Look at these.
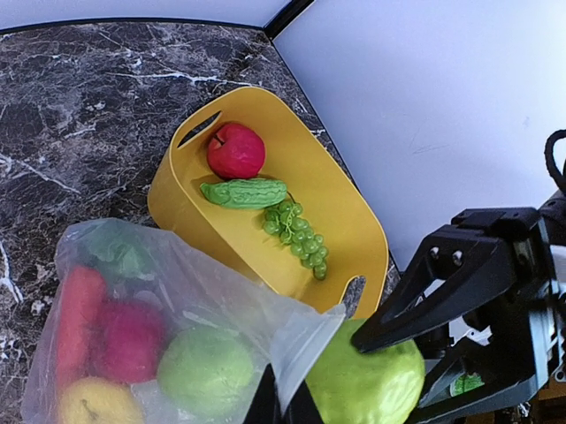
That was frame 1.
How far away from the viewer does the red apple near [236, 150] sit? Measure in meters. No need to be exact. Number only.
0.37

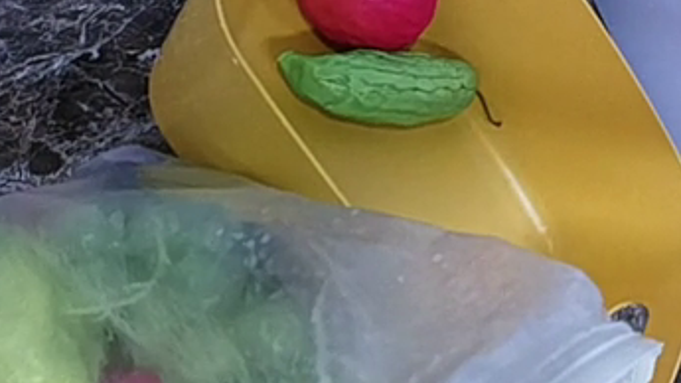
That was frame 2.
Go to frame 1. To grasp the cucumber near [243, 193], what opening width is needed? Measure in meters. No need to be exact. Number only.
0.04

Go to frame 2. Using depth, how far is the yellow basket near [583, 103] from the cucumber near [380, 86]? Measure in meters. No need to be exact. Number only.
0.13

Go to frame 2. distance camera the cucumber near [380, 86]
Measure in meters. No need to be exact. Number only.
0.36

